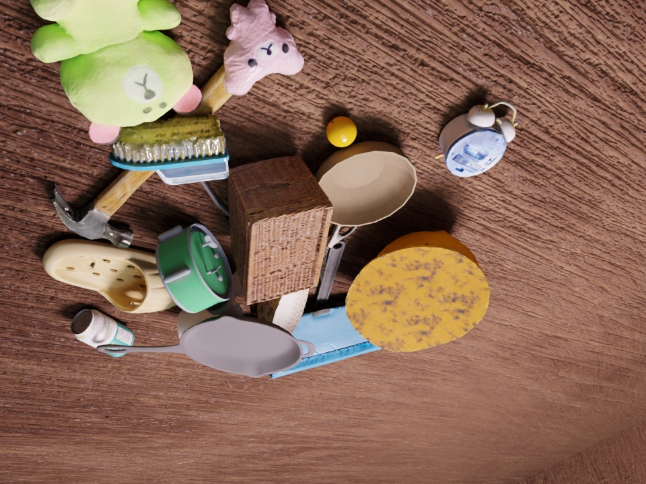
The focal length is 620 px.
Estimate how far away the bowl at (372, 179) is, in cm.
89.0
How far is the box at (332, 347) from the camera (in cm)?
117.5
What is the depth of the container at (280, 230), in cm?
87.4
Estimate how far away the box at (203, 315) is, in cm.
105.1
